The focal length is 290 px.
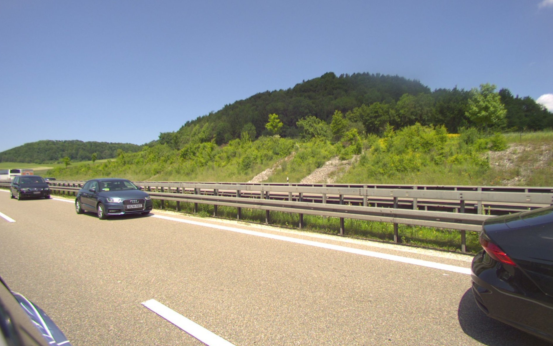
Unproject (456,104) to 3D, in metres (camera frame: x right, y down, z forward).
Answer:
(43.86, -16.28, 72.21)

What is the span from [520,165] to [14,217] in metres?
31.9

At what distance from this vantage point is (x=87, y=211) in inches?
426

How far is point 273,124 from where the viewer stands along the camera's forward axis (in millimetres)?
54517

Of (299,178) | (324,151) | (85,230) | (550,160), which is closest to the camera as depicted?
(85,230)

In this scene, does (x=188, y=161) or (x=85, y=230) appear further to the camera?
(x=188, y=161)

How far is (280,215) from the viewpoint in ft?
30.0

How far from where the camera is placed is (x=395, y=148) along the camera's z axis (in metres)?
33.4

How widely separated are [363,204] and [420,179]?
73.5 ft

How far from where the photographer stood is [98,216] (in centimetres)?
1027

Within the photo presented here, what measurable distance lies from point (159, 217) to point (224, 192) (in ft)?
9.85

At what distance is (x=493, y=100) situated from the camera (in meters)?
31.7

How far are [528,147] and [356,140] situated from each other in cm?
1848

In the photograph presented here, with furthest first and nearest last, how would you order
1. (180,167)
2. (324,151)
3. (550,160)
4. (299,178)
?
(180,167)
(324,151)
(299,178)
(550,160)

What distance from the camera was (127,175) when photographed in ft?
233

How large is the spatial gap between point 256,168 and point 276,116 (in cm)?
1332

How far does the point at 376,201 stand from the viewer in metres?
8.09

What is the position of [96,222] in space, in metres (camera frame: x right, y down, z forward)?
(-5.85, 1.58, 9.48)

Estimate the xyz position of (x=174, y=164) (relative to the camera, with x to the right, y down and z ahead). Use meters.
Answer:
(-23.66, -1.91, 67.74)

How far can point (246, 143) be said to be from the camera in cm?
5646

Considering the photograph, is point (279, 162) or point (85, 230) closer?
point (85, 230)

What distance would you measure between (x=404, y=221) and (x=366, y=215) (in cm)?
82

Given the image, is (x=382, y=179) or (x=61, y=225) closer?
(x=61, y=225)
